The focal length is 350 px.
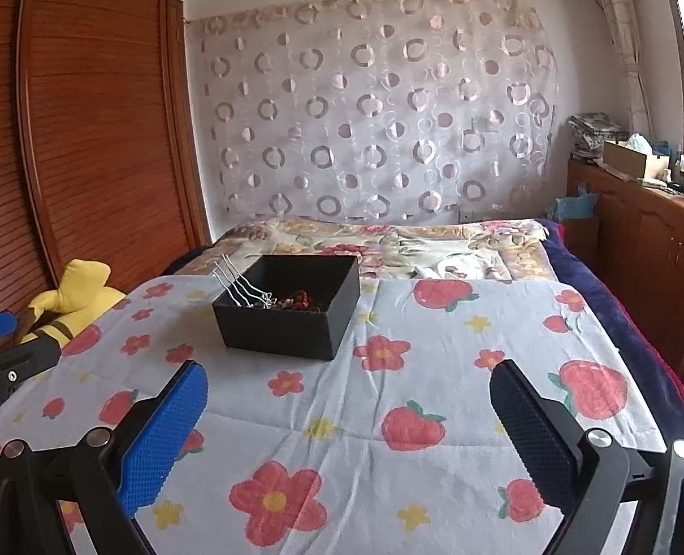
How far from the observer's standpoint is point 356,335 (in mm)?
371

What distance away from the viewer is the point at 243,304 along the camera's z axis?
1.301 feet

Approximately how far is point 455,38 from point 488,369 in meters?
2.08

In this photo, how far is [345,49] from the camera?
1.79 m

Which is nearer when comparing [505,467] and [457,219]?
[505,467]

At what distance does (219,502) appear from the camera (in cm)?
19.7

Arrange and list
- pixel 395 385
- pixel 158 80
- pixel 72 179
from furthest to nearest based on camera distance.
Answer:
pixel 158 80
pixel 72 179
pixel 395 385

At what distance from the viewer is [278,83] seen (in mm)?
1941

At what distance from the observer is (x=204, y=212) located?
2.36m

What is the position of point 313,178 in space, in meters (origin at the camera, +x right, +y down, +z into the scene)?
(-0.186, -0.639, 2.190)

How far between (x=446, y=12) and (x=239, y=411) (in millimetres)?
2245

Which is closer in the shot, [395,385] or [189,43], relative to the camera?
[395,385]

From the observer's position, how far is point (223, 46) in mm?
1865

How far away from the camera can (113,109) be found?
0.89 meters

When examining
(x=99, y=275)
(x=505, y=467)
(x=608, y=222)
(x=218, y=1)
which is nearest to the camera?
(x=505, y=467)

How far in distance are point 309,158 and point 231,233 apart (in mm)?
887

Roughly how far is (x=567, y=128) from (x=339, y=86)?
1.47 m

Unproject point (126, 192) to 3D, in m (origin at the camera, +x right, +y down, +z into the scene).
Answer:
(-0.751, -0.289, 1.021)

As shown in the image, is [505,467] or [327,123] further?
[327,123]

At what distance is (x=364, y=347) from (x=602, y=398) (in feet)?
0.80

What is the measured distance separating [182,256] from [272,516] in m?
1.33

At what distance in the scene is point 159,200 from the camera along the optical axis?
119.9cm

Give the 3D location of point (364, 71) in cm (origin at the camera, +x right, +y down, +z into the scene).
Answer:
(13.3, -123.7, 183.5)
